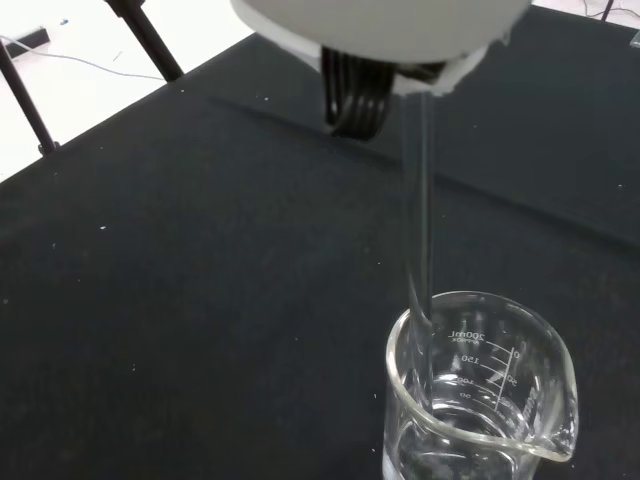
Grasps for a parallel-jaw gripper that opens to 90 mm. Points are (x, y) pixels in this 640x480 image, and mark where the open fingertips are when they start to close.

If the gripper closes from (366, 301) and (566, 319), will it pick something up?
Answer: No

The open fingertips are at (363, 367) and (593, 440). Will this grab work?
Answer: Yes

